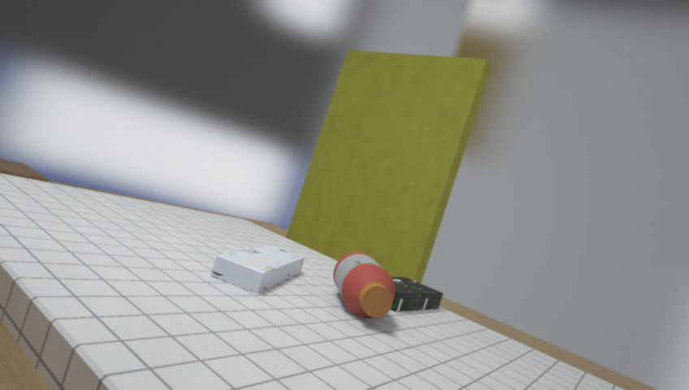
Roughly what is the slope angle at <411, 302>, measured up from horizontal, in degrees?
90°.
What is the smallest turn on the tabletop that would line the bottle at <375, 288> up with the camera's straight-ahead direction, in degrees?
9°.
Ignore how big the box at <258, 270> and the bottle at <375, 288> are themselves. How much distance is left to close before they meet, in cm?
5cm.
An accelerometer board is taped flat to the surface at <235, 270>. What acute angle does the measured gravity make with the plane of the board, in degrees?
0°.
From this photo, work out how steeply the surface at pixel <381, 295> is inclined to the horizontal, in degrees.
90°.
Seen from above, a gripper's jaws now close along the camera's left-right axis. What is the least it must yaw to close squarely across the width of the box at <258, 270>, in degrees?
9°.
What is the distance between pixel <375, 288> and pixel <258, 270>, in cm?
11cm.
